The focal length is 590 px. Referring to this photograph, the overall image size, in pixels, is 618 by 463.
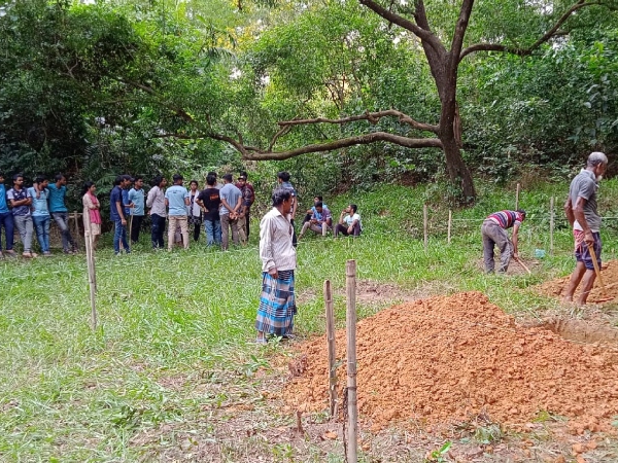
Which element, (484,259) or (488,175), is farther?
(488,175)

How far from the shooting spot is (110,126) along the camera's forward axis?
1493 centimetres

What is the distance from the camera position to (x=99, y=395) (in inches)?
169

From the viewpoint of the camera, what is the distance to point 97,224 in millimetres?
11829

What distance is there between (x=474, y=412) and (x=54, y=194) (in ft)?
34.1

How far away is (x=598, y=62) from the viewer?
12484 mm

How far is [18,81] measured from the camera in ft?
43.3

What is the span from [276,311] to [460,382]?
2026 millimetres

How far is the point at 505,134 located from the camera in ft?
49.4

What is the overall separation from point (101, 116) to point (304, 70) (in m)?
5.66

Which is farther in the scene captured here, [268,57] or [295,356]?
[268,57]

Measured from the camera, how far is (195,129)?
45.3 feet

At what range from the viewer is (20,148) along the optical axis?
13622 mm

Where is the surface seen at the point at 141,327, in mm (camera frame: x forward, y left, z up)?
(5931, 1662, -959)

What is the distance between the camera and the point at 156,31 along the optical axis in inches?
615

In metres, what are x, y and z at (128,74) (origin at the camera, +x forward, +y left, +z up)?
(13.72, 4.15, 3.61)

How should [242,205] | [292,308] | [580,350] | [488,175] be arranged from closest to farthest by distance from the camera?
[580,350], [292,308], [242,205], [488,175]

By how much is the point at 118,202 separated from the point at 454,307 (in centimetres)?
825

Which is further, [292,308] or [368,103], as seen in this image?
[368,103]

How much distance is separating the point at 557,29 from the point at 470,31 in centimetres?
527

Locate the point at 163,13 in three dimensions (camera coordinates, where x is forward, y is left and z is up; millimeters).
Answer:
(16317, 3988, 5977)

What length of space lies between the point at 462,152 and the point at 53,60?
10219 millimetres

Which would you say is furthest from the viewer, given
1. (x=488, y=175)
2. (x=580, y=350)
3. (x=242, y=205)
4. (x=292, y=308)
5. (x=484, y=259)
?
(x=488, y=175)
